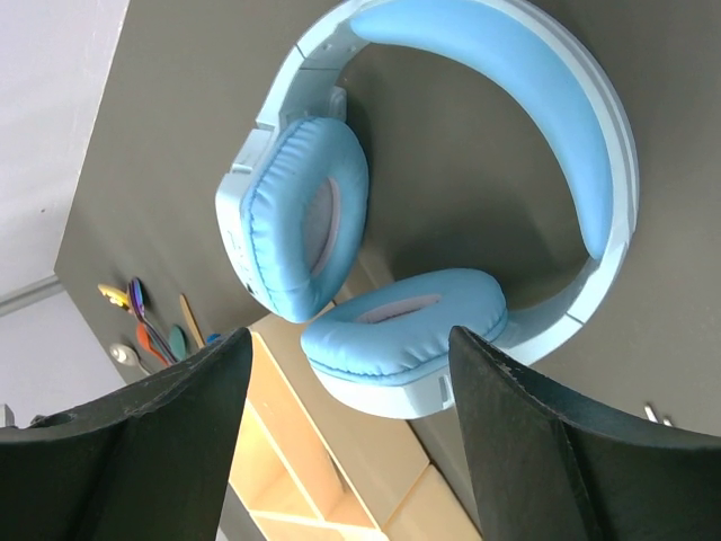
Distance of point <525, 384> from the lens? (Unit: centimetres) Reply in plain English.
In camera coordinates, point <525, 384> has a depth of 9.4 centimetres.
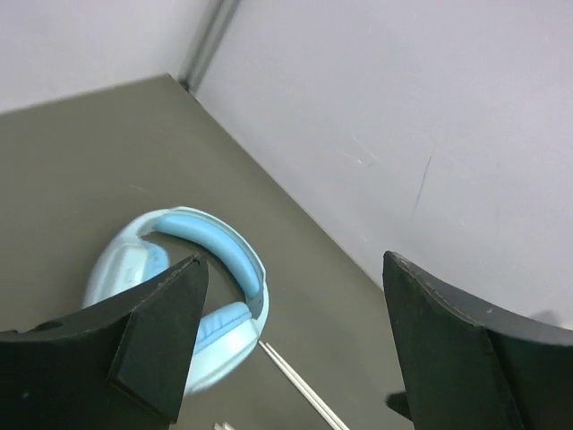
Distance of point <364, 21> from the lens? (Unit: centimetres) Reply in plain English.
In camera coordinates, point <364, 21> has a depth of 46.1 centimetres.
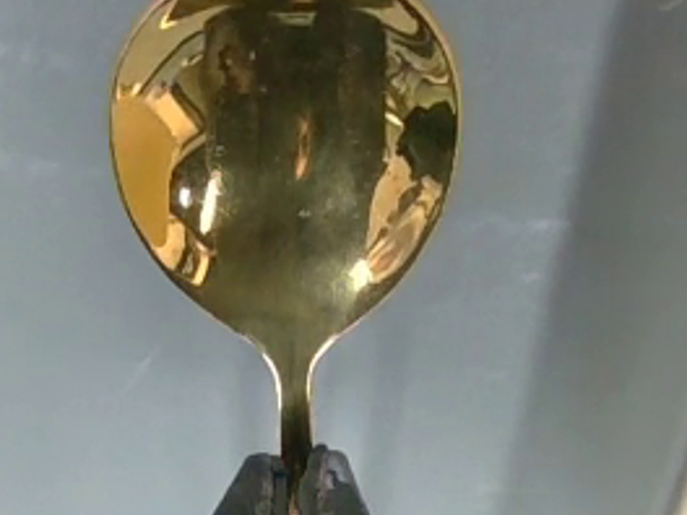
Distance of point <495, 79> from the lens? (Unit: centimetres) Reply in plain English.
In camera coordinates, point <495, 79> has a depth of 14.5 centimetres.
